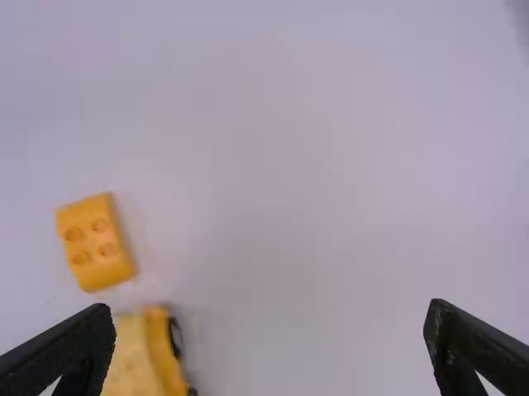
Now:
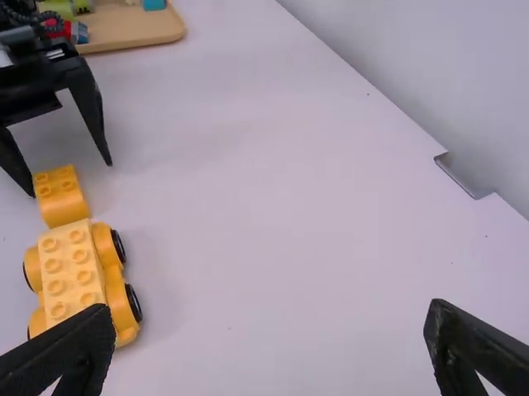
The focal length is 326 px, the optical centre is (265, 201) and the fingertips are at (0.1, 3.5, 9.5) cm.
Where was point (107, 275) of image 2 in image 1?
[165, 384]
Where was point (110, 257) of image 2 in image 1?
[167, 361]
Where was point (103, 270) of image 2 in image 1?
[161, 379]
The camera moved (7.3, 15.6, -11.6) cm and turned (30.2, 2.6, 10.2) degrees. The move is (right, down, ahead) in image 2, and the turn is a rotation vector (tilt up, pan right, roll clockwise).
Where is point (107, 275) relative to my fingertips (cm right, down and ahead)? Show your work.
In image 1: (165, 384)
Lens distortion: small
Without the rotation = (165, 384) rotated by (-30.2, -2.6, -10.2) degrees = (149, 802)
Parallax in y = 802 − 275 = 527 px
Pixels from centre = 802 − 201 = 601 px
Depth = (focal length × move down − pixels from centre × move ahead) ÷ parallax = (326 × 15.6 − 601 × (-11.6)) ÷ 527 = (5085.6 − (-6971.6)) ÷ 527 = 12057.2 ÷ 527 = 22.9 cm
Right of the camera ≈ -11.3 cm
Down from the camera ≈ 5.3 cm
Offset = (right, down, depth) − fingertips = (-11.3, 5.3, 22.9) − (0.1, 3.5, 9.5) = (-11.4, 1.8, 13.4) cm
Is that point where the fingertips would close? no
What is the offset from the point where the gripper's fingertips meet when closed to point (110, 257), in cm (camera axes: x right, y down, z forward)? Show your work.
In image 1: (167, 361)
Lens distortion: small
Without the rotation = (167, 361) rotated by (-30.2, -2.6, -10.2) degrees = (153, 733)
Parallax in y = 733 − 257 = 476 px
Pixels from centre = 733 − 201 = 532 px
Depth = (focal length × move down − pixels from centre × move ahead) ÷ parallax = (326 × 15.6 − 532 × (-11.6)) ÷ 476 = (5085.6 − (-6171.2)) ÷ 476 = 11256.8 ÷ 476 = 23.6 cm
Right of the camera = (x − centre x) × depth ÷ focal length = (110 − 265) × 23.6 ÷ 326 = -11.2 cm
Down from the camera = (y − centre y) × depth ÷ focal length = (257 − 201) × 23.6 ÷ 326 = 4.1 cm
Offset = (right, down, depth) − fingertips = (-11.2, 4.1, 23.6) − (0.1, 3.5, 9.5) = (-11.3, 0.6, 14.1) cm
Is that point where the fingertips would close? no
